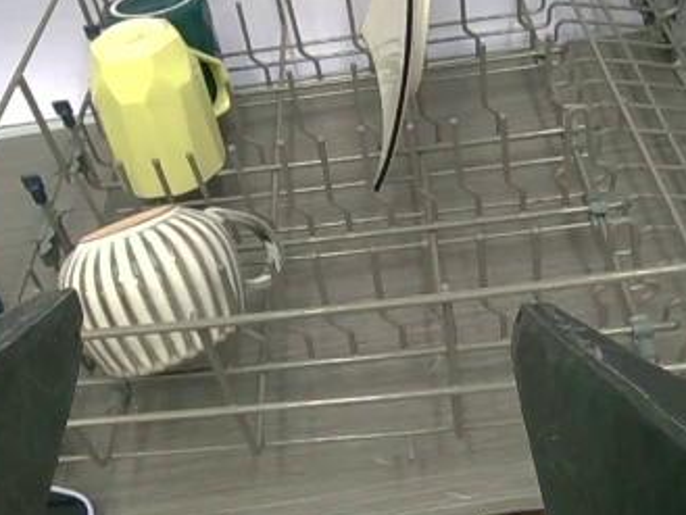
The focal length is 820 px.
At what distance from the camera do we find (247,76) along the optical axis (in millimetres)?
749

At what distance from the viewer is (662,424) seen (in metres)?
0.09

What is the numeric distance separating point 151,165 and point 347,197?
149 millimetres

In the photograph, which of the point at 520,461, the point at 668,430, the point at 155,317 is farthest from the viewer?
the point at 520,461

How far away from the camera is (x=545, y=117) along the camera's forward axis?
25.91 inches

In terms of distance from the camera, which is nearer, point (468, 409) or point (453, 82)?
point (468, 409)

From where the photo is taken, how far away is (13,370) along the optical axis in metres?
0.12

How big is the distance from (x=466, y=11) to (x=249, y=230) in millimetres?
349

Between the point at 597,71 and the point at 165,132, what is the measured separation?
14.50 inches

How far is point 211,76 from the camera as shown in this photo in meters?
0.64

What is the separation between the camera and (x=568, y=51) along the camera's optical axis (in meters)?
0.70

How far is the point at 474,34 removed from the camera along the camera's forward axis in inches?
27.80

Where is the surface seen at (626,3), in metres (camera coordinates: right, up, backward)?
(0.251, 0.226, -0.725)

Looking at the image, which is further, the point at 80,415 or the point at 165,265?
the point at 80,415

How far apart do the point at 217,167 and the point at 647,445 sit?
0.53 meters

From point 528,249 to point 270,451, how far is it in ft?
0.72

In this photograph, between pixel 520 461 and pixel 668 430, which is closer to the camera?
pixel 668 430

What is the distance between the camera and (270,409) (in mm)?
465

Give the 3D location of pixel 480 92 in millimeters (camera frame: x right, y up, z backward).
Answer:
(115, 139, -687)

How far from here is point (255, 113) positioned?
71.2cm

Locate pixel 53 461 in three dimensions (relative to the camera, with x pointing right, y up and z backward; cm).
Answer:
(-4.9, -3.4, -13.6)

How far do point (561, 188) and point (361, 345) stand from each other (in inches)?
7.42

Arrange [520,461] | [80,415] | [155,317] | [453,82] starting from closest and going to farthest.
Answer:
[155,317], [520,461], [80,415], [453,82]
